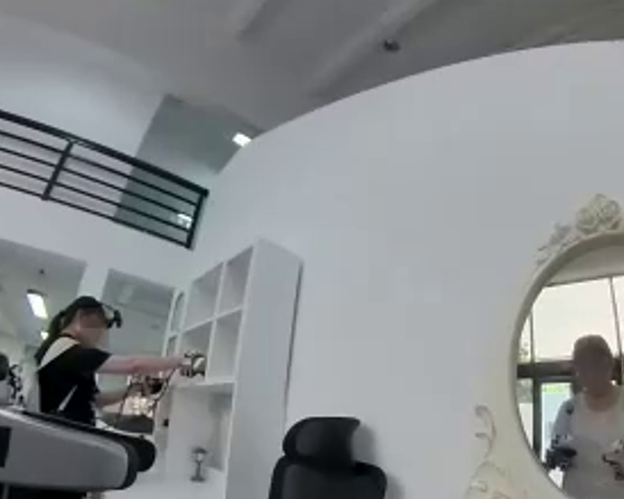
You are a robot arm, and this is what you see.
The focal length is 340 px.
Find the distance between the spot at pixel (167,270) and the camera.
140 inches.

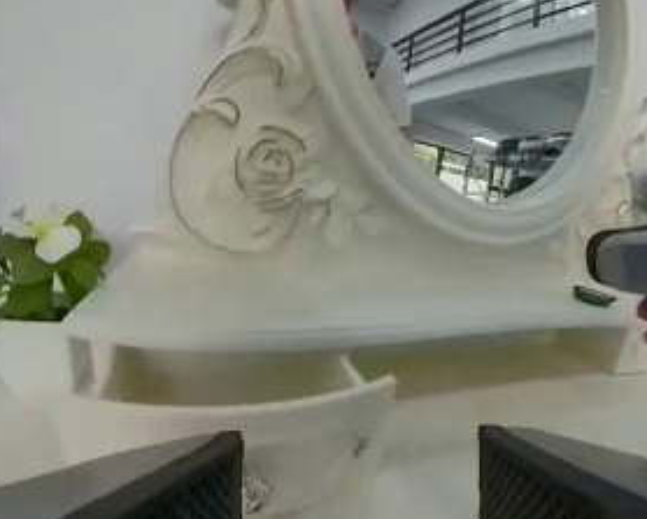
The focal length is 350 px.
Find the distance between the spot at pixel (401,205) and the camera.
13 inches.

